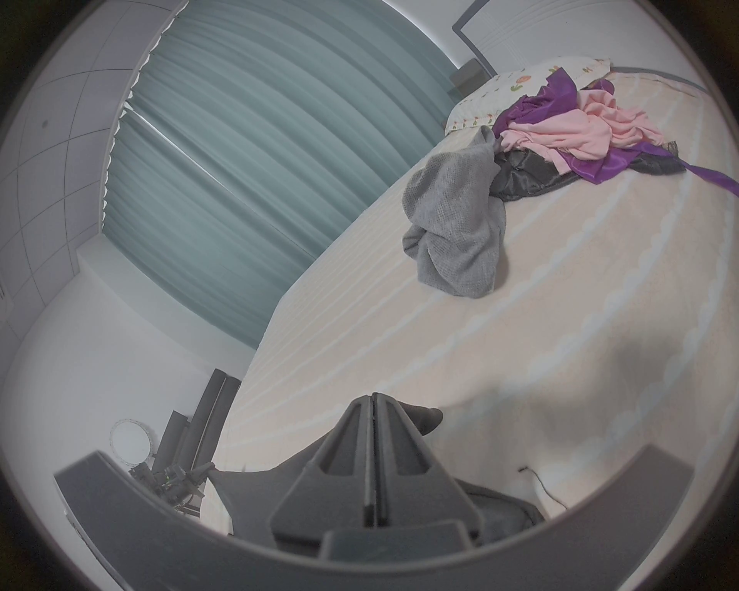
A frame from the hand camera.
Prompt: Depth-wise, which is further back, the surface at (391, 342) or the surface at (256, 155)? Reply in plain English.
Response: The surface at (256, 155) is further away.

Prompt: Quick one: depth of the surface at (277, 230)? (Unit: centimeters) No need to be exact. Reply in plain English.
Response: It's about 149 cm away.

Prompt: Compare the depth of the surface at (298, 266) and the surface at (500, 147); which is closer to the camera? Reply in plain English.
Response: I'd say the surface at (500, 147).

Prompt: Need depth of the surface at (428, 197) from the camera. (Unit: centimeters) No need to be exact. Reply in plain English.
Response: Depth: 24 cm.

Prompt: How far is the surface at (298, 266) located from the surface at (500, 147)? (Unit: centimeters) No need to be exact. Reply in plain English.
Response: Roughly 167 cm.

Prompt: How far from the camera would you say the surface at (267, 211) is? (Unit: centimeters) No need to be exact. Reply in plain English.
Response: It's about 139 cm away.

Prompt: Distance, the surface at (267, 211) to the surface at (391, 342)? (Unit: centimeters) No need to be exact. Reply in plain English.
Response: It's about 156 cm.

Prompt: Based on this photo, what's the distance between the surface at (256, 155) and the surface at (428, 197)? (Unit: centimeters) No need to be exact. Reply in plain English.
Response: I get 154 cm.

